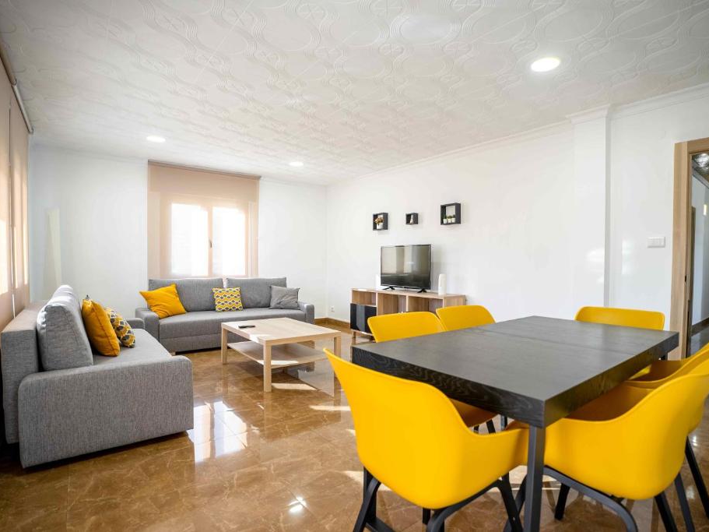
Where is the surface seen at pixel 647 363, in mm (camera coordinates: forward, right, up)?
(1552, 1169, -389)

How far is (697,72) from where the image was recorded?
2839mm

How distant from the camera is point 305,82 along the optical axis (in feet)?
10.1

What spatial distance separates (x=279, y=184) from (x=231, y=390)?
411 cm

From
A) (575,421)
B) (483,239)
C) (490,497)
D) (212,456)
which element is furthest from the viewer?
(483,239)

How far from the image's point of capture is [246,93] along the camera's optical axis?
332cm

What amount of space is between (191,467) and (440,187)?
13.9 feet

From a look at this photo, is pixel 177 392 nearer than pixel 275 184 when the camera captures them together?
Yes

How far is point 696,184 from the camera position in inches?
234

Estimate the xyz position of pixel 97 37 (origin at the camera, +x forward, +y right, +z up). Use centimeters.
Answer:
(254, -157, 140)

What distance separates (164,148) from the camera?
198 inches

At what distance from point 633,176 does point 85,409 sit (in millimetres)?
4477

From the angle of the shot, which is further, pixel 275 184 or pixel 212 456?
pixel 275 184

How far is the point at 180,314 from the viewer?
205 inches

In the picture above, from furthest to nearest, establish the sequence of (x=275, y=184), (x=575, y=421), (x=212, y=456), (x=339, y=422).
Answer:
1. (x=275, y=184)
2. (x=339, y=422)
3. (x=212, y=456)
4. (x=575, y=421)

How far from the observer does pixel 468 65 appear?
109 inches

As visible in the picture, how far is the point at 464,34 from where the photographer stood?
7.83 ft

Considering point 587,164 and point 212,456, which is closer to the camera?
point 212,456

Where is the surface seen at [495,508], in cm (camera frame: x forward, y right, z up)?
(180, 64, -110)

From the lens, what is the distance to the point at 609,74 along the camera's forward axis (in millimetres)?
2859

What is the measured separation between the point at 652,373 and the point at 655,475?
1.15 meters

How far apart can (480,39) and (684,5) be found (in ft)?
3.44

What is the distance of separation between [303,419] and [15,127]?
3.41 meters
